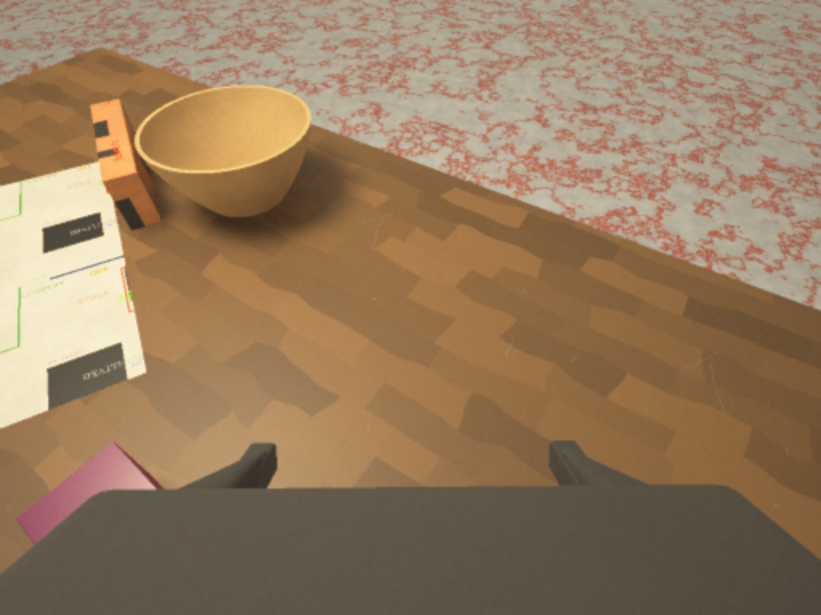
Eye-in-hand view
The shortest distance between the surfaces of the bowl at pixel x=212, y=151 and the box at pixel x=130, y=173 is 11 mm.
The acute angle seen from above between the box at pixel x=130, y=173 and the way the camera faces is 26°.
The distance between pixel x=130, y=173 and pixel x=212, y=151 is 92 mm.
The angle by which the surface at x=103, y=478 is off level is 0°.
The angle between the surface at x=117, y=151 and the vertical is 90°.
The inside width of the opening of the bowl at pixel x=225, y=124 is 138 mm.
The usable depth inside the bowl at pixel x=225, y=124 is 68 mm.
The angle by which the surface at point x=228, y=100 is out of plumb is 16°.
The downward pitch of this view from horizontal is 49°.
